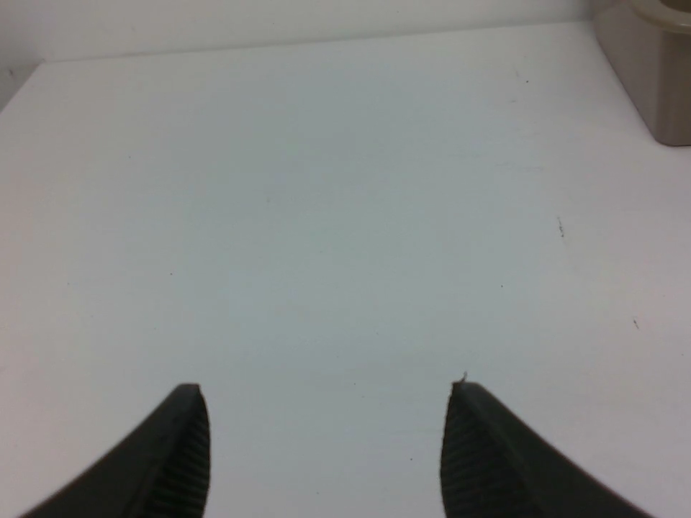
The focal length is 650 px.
the point at (130, 476) depth	8.2 centimeters
the point at (138, 94) depth	51.6 centimeters
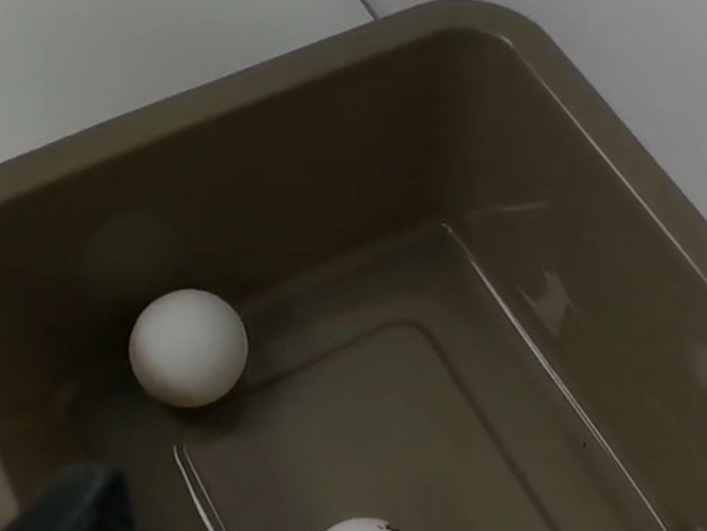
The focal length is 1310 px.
the point at (516, 505) depth	44.9 centimeters
the point at (2, 320) depth	42.6 centimeters
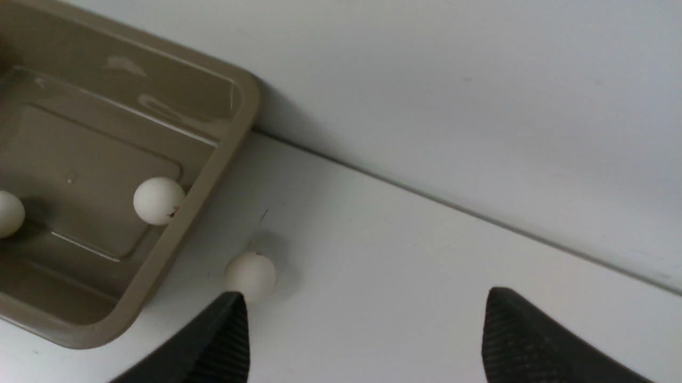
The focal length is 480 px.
the point at (184, 121) depth	44.3 centimeters
the point at (217, 330) depth	9.4 centimeters
